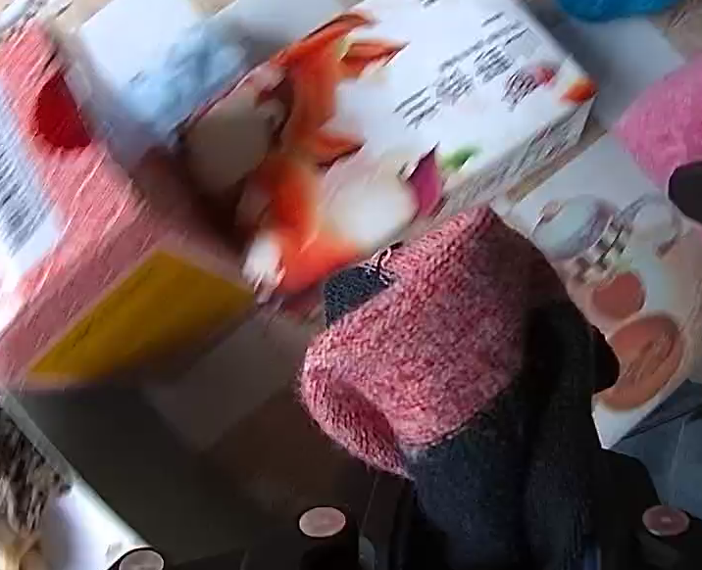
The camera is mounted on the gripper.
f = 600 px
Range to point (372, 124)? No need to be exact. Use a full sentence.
From where the picture was taken, point (372, 124) is about 22 cm away.
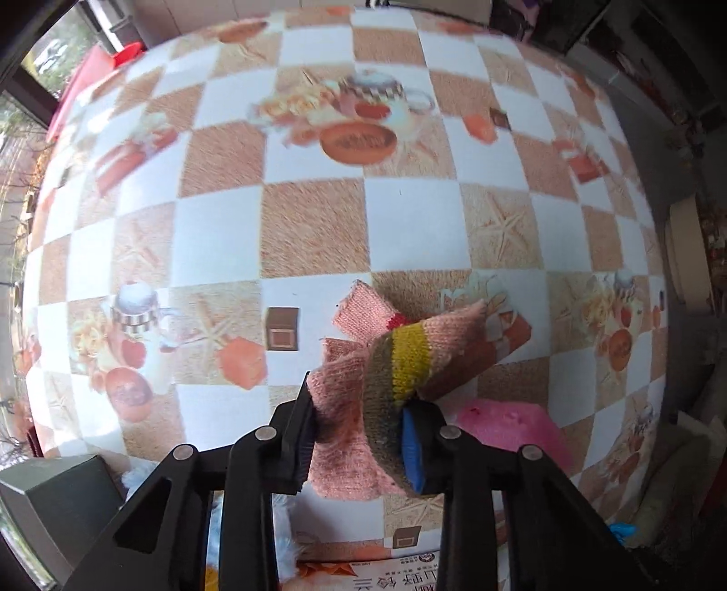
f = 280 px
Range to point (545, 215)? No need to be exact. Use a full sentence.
From where the picture was taken, point (545, 215) is about 17 cm away.
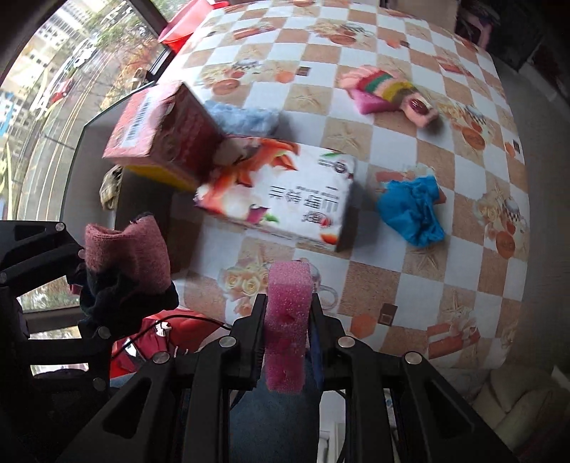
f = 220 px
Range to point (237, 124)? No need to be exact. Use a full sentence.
From where the picture was taken, point (237, 124) is about 24 cm away.
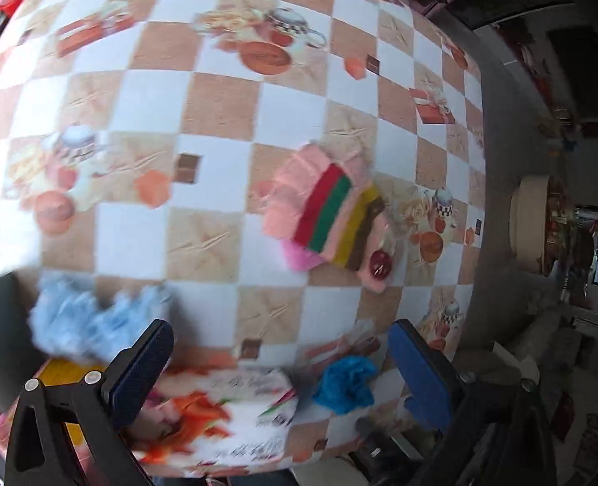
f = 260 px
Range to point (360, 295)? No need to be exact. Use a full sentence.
From where the picture was taken, point (360, 295) is about 27 cm away.
